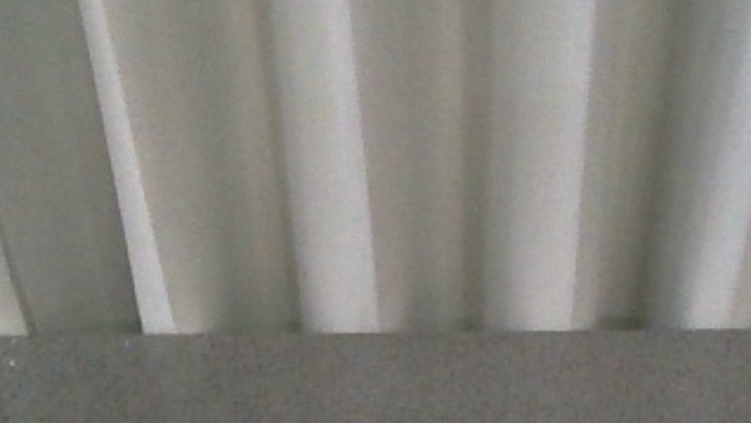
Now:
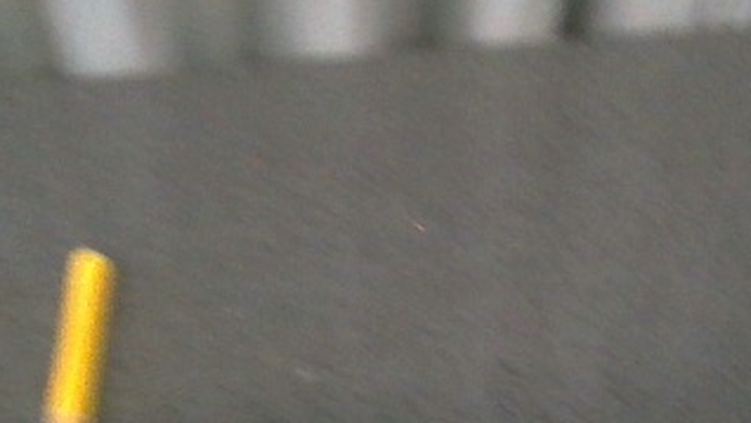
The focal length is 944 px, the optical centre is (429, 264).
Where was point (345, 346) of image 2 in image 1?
out of view
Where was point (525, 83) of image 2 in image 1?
[735, 369]
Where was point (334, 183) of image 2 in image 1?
out of view
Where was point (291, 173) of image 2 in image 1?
out of view
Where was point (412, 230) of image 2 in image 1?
out of view
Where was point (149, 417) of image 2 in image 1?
out of view
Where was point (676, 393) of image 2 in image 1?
out of view
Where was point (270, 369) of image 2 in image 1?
out of view
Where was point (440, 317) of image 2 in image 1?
out of view
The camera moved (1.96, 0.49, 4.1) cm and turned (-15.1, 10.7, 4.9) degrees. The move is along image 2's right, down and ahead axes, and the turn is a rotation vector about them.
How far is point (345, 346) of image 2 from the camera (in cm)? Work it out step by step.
Match in image 1: out of view, so can't triangulate
Estimated depth ≈ 44.1 cm
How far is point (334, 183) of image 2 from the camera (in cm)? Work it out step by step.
Match in image 1: out of view, so can't triangulate
Estimated depth ≈ 52.9 cm
